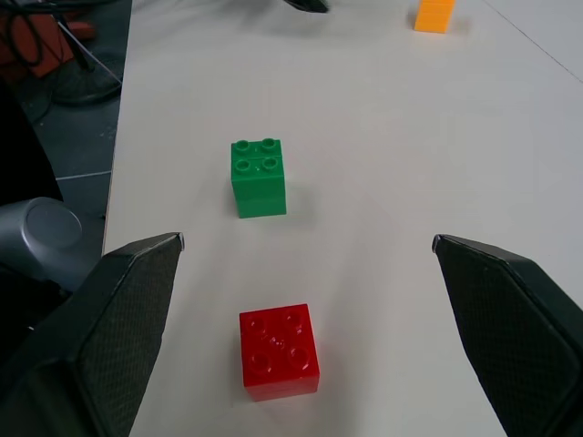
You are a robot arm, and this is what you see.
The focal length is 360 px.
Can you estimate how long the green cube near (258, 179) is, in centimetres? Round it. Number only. 4
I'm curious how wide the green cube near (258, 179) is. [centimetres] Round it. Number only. 3
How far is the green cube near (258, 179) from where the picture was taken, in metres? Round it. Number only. 0.20
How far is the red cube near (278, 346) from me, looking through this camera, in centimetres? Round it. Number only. 14
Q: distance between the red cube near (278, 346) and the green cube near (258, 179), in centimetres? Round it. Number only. 9
